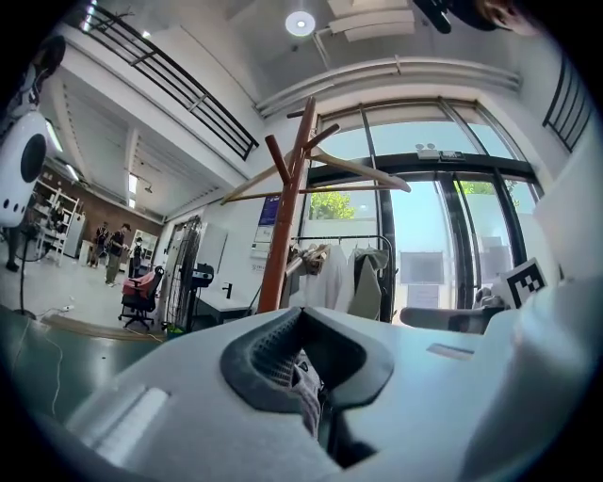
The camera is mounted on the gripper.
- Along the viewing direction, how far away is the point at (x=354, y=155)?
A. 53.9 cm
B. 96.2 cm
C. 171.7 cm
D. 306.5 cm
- C
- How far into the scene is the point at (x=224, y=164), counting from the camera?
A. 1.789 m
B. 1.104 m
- A
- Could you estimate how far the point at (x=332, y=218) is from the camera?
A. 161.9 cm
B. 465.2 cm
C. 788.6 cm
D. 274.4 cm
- A
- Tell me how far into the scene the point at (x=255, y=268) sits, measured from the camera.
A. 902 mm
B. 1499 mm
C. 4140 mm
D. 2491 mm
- B
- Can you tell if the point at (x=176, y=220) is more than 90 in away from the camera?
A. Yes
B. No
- A
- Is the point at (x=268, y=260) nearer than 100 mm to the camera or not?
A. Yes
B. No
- B
